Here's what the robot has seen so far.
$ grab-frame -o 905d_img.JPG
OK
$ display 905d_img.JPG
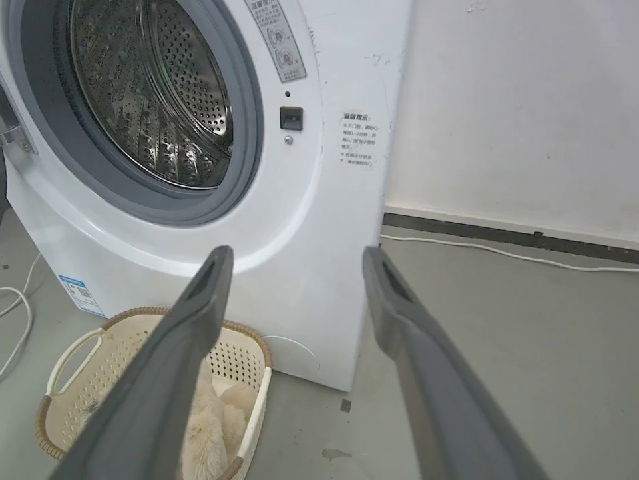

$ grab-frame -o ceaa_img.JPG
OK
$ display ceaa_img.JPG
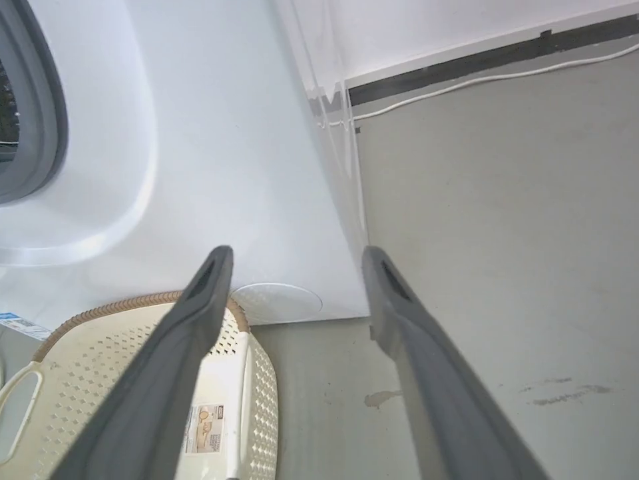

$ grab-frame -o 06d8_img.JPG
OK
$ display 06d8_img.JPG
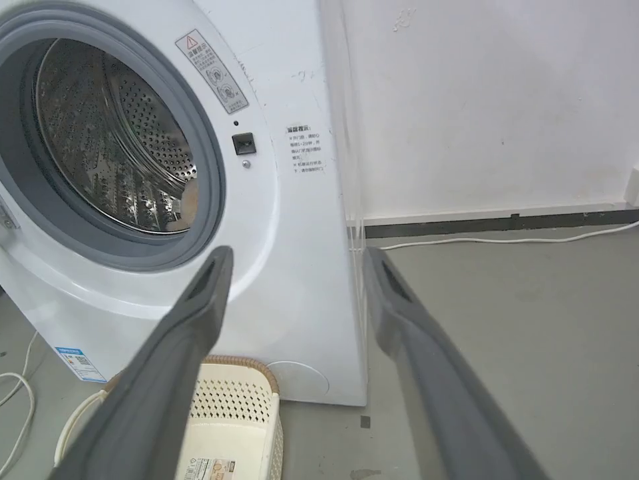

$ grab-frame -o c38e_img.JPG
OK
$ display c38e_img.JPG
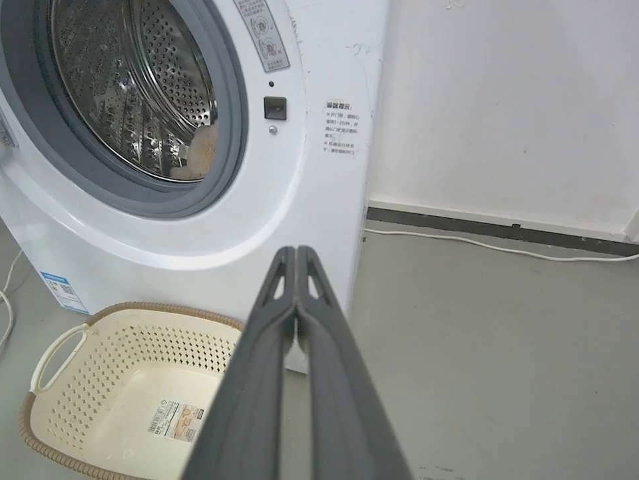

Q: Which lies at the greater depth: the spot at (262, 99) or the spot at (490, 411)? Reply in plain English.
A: The spot at (490, 411).
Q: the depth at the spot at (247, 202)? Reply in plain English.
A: Roughly 393 millimetres from the viewpoint.
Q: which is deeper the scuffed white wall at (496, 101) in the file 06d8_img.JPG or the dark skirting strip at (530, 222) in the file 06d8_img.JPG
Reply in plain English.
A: The more distant is the dark skirting strip.
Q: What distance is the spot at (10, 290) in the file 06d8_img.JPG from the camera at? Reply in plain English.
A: Roughly 508 millimetres from the viewpoint.
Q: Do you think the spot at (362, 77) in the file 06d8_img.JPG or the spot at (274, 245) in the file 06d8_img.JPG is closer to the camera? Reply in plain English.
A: The spot at (274, 245) in the file 06d8_img.JPG is the nearer one.
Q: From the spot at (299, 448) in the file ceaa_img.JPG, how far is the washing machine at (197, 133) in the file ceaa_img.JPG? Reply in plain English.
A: Looks like 364 millimetres.
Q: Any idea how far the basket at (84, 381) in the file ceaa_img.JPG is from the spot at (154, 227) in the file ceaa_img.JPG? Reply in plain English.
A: Straight line: 298 millimetres.
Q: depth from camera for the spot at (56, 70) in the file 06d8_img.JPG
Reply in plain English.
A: That's 410 millimetres.
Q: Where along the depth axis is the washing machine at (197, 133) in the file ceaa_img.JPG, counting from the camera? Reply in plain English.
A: About 203 millimetres from the camera.
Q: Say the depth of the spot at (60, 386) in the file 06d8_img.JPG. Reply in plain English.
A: About 687 millimetres from the camera.
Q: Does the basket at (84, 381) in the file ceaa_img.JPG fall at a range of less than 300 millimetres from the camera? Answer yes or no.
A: no
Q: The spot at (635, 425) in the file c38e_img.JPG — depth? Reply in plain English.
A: It's about 569 millimetres away.
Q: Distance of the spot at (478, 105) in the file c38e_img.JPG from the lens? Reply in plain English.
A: The spot at (478, 105) in the file c38e_img.JPG sits about 749 millimetres away.
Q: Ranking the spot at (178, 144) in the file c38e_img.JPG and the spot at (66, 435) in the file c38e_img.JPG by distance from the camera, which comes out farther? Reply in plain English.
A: Probably the spot at (178, 144) in the file c38e_img.JPG.
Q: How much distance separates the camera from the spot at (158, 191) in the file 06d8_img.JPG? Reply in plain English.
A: Somewhere near 641 millimetres.
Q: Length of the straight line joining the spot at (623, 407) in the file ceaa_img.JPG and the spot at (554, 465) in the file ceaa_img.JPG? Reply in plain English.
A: Approximately 93 millimetres.
